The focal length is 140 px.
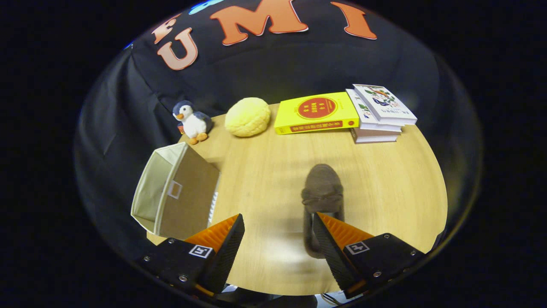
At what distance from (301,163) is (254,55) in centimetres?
53.5

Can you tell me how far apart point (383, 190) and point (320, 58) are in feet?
1.852

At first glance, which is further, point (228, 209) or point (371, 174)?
point (228, 209)

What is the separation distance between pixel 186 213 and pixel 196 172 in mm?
125

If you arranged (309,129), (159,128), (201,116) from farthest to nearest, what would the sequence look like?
(159,128), (201,116), (309,129)

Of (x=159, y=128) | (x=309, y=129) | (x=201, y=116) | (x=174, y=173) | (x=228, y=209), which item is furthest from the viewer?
(x=159, y=128)

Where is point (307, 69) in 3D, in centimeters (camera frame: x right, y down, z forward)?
(12.0, -42.5, 45.4)

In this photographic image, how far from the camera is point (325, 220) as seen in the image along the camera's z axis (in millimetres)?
119

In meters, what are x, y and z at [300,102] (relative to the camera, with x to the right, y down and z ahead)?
(0.084, -0.246, 0.481)

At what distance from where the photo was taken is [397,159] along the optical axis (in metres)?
0.290

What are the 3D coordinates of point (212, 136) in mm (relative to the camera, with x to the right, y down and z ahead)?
(-290, -118, 570)

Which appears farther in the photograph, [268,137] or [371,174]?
[268,137]

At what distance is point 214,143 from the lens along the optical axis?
53.5cm

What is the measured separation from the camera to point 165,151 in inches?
12.88

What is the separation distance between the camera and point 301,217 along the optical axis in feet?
0.962

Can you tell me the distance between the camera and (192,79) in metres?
0.550

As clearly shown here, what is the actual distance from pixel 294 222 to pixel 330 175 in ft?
0.476

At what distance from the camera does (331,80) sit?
47.5 cm

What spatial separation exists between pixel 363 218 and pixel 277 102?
0.642 m

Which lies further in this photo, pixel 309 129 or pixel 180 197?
pixel 309 129

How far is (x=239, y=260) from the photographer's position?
0.833 ft

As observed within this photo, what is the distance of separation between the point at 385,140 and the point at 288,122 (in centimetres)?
31.2

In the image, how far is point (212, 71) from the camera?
0.506m
